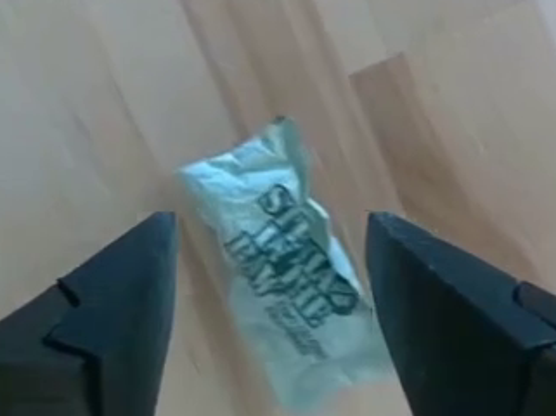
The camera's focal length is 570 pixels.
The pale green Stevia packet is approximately 2.5 centimeters in width.
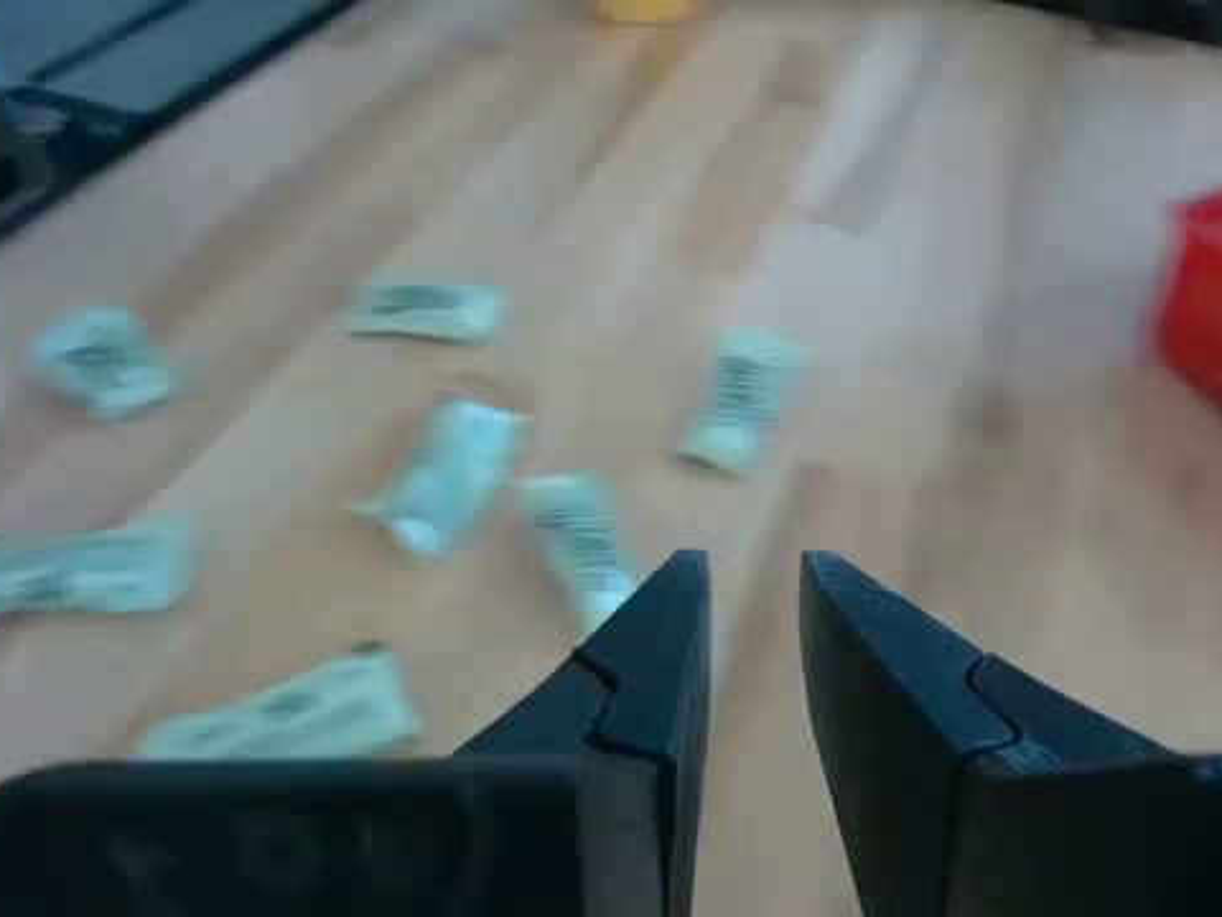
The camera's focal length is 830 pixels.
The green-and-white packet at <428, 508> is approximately 2.9 centimeters in width.
